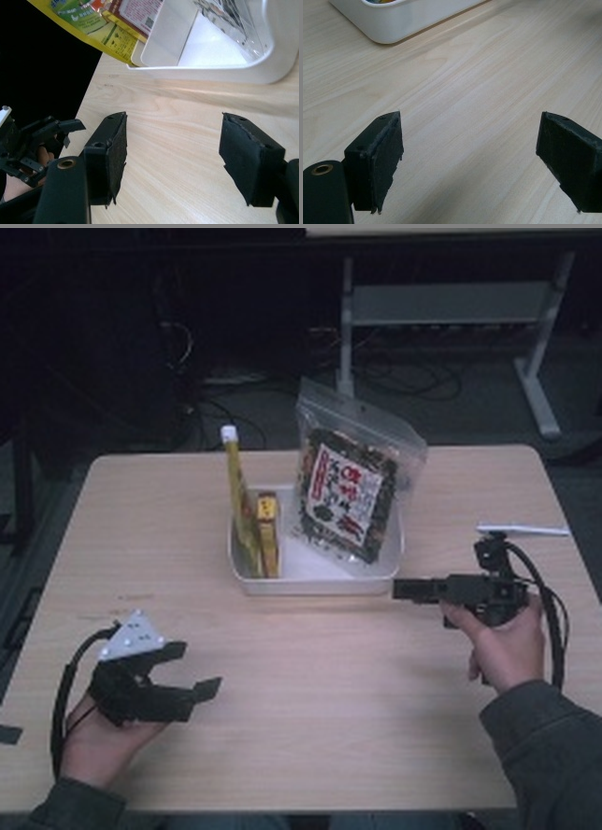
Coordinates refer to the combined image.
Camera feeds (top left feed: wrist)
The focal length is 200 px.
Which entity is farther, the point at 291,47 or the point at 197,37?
the point at 197,37

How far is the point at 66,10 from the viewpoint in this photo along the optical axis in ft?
0.78

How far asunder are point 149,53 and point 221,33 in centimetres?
9.5

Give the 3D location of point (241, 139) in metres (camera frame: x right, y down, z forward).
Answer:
(0.037, 0.011, 0.082)

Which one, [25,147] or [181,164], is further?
[25,147]

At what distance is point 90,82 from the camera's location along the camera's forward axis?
0.58m

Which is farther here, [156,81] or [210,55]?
[156,81]

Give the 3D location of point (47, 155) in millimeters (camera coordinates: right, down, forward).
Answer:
(-179, 77, 361)

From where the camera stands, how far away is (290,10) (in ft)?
0.48

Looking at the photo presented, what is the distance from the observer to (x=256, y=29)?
0.15 metres

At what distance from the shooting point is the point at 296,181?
58 millimetres

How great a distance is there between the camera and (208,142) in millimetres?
220

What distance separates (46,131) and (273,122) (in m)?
0.34

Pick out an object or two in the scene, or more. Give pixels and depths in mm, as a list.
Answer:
- yellow packet (92, 23): 253 mm

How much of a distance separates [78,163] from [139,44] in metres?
0.24

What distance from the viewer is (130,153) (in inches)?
12.76

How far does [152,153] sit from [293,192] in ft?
0.76

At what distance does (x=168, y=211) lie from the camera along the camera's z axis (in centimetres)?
22.9
